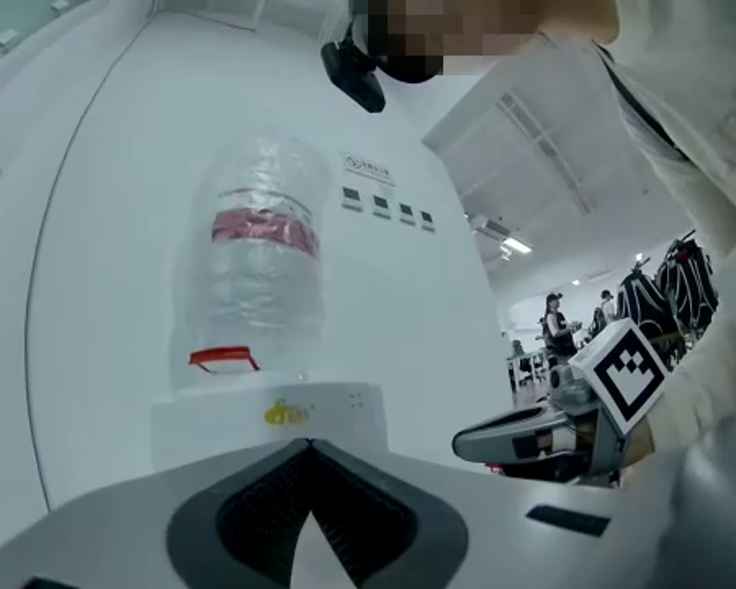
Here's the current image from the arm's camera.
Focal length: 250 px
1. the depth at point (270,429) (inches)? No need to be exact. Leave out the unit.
9
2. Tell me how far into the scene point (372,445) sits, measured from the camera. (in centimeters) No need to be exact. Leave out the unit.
30
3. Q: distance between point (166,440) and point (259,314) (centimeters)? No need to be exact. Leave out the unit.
19
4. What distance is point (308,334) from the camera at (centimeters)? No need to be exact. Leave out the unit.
36
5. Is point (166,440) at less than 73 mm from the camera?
No.
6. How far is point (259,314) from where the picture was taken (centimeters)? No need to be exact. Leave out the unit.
30
